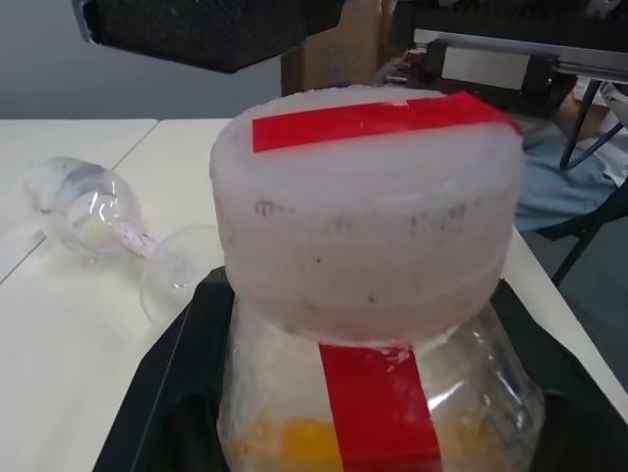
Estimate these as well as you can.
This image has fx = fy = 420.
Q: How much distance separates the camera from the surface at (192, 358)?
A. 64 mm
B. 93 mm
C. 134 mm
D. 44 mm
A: A
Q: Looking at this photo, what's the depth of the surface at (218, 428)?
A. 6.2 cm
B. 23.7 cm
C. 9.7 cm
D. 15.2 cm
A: A
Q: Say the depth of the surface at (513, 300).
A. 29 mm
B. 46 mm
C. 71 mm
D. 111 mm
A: C
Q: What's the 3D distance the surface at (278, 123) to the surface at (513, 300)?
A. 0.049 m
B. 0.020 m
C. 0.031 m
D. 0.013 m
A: A
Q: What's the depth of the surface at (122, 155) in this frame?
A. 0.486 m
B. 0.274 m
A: A
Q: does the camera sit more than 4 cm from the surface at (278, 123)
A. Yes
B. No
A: A
